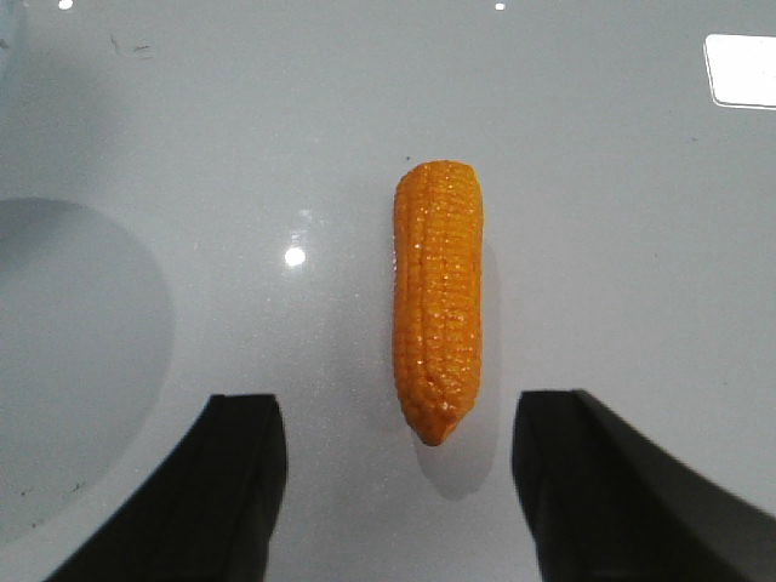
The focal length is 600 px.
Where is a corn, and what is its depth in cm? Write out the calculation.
Location: (438, 206)
Endpoints: (436, 444), (439, 161)
Span in the image = √((439 - 436)² + (444 - 161)²) = 283 px
Real span ≈ 13.1 cm
Depth = focal length × real span / span in the image = 600 × 13.1 / 283 = 27.8 cm
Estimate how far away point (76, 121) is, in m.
0.37
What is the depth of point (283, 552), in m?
0.25
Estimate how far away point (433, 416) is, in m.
0.24
